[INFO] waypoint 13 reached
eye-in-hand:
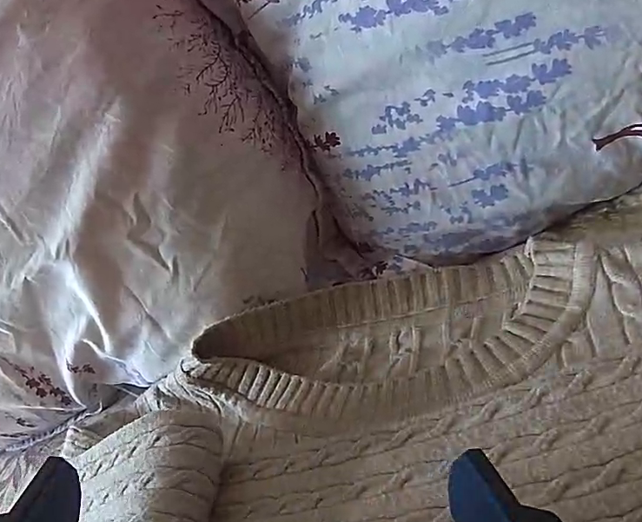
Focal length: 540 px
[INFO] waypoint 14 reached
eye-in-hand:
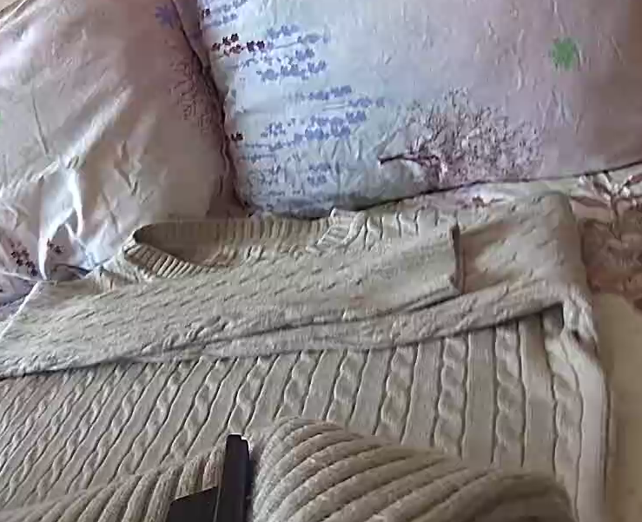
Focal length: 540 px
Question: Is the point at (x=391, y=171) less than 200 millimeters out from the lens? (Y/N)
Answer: N

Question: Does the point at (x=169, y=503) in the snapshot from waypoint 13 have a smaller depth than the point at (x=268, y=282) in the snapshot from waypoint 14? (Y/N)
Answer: Y

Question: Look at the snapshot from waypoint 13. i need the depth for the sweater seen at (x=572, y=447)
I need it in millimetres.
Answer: 165 millimeters

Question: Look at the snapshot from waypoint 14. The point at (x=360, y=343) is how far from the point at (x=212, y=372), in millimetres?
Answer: 93 millimeters

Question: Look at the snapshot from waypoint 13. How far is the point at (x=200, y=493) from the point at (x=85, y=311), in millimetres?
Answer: 137 millimeters

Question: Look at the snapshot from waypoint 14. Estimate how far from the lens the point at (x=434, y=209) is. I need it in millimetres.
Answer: 421 millimeters

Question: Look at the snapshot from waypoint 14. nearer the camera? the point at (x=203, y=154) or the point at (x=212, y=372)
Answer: the point at (x=212, y=372)

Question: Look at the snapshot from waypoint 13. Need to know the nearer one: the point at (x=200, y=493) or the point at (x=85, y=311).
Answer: the point at (x=200, y=493)

